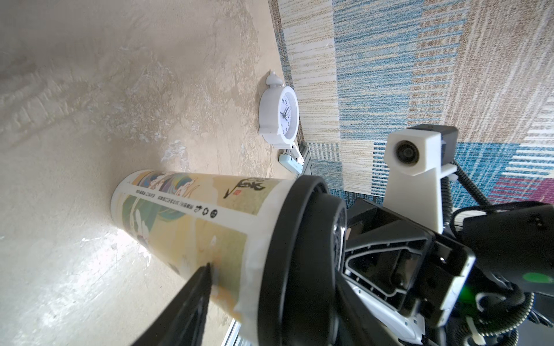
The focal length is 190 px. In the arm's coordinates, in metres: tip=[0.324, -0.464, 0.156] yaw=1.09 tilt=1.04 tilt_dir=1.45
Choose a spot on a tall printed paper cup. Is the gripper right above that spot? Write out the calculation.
Tall printed paper cup: pixel (200, 219)
Spot straight below the gripper: (128, 214)
Error right in the picture ≈ -0.011 m (measured in the arm's xy plane; from this camera angle, the point appears right of the landing spot)
Error up in the picture ≈ 0.025 m (measured in the arm's xy plane; from this camera angle, the point appears below the landing spot)
Picture right, in the arm's axes = (cos(yaw), sin(yaw)) = (cos(1.09), sin(1.09)) = (0.462, 0.887)
Picture up, in the arm's axes = (-sin(yaw), cos(yaw)) = (-0.887, 0.462)
Move = error right · picture right + error up · picture up = -0.011 · (0.462, 0.887) + 0.025 · (-0.887, 0.462) = (-0.027, 0.002) m
New position = tip + move = (0.324, -0.464) + (-0.027, 0.002) = (0.297, -0.462) m
Distance to move = √((-0.027)² + 0.002²) = 0.027 m
Lined up (within 0.02 m)? 0.027 ≥ 0.02, so no
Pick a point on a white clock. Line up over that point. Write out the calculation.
White clock: pixel (280, 118)
Spot straight below the gripper: (128, 214)
Error right in the picture ≈ 0.242 m
Error up in the picture ≈ 0.091 m
Picture right, in the arm's axes = (cos(yaw), sin(yaw)) = (cos(1.09), sin(1.09)) = (0.462, 0.887)
Picture up, in the arm's axes = (-sin(yaw), cos(yaw)) = (-0.887, 0.462)
Move = error right · picture right + error up · picture up = 0.242 · (0.462, 0.887) + 0.091 · (-0.887, 0.462) = (0.031, 0.257) m
New position = tip + move = (0.324, -0.464) + (0.031, 0.257) = (0.355, -0.207) m
Distance to move = √(0.031² + 0.257²) = 0.259 m
Already lined up (within 0.02 m)? 0.259 ≥ 0.02, so no
